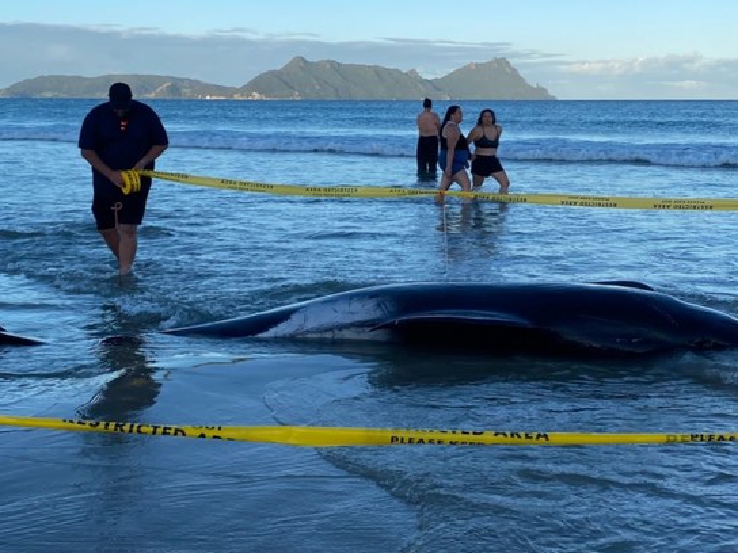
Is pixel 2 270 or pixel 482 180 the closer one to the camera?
pixel 2 270

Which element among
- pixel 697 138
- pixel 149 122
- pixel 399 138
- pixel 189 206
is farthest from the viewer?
pixel 697 138

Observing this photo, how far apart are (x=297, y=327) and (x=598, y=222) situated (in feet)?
29.7

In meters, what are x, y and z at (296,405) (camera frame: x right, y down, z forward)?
(-0.43, 0.77, 6.35)

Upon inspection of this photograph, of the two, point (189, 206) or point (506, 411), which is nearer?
point (506, 411)

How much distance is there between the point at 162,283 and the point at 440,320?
4.16m

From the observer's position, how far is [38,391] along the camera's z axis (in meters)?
6.61

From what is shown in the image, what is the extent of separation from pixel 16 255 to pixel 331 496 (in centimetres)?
894

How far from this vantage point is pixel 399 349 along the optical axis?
25.4ft

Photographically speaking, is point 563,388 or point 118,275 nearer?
point 563,388

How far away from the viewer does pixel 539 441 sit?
4059 mm

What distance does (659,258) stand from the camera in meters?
12.7

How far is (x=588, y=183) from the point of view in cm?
2501

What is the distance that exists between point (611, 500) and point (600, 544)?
20.3 inches

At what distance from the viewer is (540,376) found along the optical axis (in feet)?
23.1

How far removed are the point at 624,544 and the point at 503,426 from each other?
1.72 meters

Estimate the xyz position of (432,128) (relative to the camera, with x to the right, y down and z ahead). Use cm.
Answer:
(156, -366, 2667)

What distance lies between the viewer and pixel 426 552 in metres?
4.19

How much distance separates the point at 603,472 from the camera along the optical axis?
16.8 feet

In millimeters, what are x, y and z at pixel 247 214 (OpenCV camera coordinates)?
(-1925, -975, 17077)

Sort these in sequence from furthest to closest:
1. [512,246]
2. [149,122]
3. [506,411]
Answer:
[512,246] > [149,122] > [506,411]

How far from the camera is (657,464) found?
5.25 meters

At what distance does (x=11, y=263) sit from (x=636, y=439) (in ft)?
31.6
